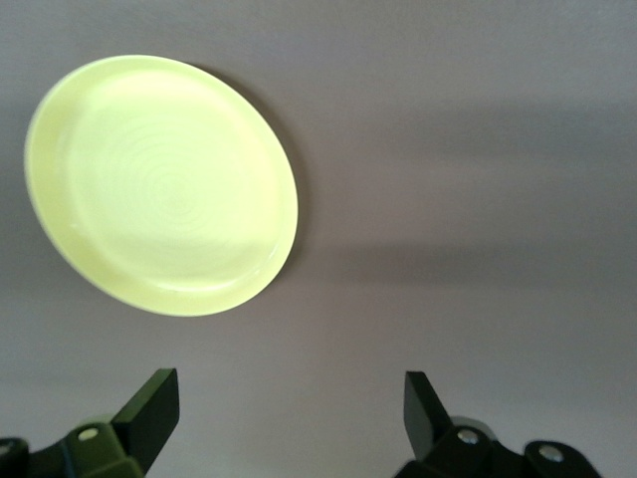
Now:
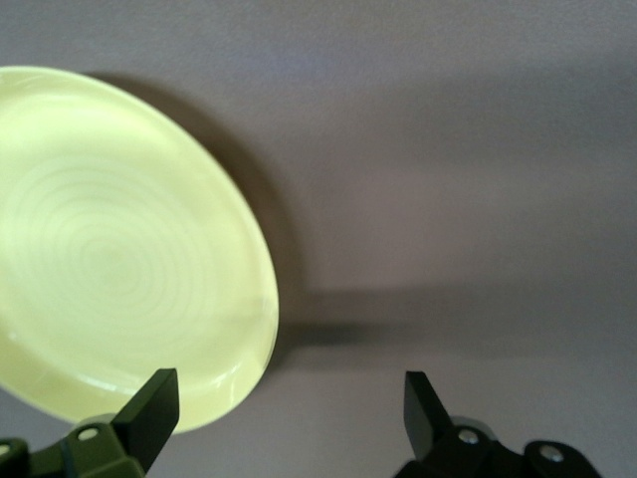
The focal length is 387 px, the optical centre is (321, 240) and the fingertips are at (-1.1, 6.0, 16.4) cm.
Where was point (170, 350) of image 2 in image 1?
[206, 258]
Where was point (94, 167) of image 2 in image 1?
[176, 124]
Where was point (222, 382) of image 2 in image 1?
[239, 285]
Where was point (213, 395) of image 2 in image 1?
[230, 294]
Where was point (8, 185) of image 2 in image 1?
[109, 129]
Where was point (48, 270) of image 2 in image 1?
[125, 192]
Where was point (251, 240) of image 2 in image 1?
[283, 188]
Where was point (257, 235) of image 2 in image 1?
[290, 185]
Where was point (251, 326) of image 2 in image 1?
[269, 248]
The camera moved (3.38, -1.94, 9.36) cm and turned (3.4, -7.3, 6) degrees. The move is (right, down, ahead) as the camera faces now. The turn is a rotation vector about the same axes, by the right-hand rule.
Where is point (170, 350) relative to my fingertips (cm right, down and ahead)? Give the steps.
In image 1: (206, 258)
Lens distortion: small
Corrected for the turn = (206, 258) rotated by (-3.4, 7.3, -6) degrees = (261, 289)
Parallax in x = 261 − 170 = 91 px
Pixels from centre = 261 − 321 = -60 px
Depth = (focal length × move right − pixels from centre × move ahead) / parallax = (387 × 3.38 − (-60) × 9.36) / 91 = (1308.06 − (-561.6)) / 91 = 1869.66 / 91 = 20.5 cm
Right of the camera = (x − centre x) × depth / focal length = (170 − 321) × 20.5 / 387 = -8.0 cm
Down from the camera = (y − centre y) × depth / focal length = (350 − 240) × 20.5 / 387 = 5.8 cm
Offset = (right, down, depth) − fingertips = (-8.0, 5.8, 20.5) − (-1.1, 6.0, 16.4) = (-6.9, -0.2, 4.1) cm
Would the fingertips close on that exact spot? no
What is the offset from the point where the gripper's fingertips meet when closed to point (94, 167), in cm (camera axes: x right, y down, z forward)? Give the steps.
In image 1: (176, 124)
Lens distortion: small
Corrected for the turn = (176, 124) rotated by (-3.4, 7.3, -6) degrees = (222, 165)
Parallax in x = 222 − 94 = 128 px
Pixels from centre = 222 − 321 = -99 px
Depth = (focal length × move right − pixels from centre × move ahead) / parallax = (387 × 3.38 − (-99) × 9.36) / 128 = (1308.06 − (-926.64)) / 128 = 2234.7 / 128 = 17.5 cm
Right of the camera = (x − centre x) × depth / focal length = (94 − 321) × 17.5 / 387 = -10.3 cm
Down from the camera = (y − centre y) × depth / focal length = (167 − 240) × 17.5 / 387 = -3.3 cm
Offset = (right, down, depth) − fingertips = (-10.3, -3.3, 17.5) − (-1.1, 6.0, 16.4) = (-9.2, -9.3, 1.1) cm
Would the fingertips close on that exact spot? no
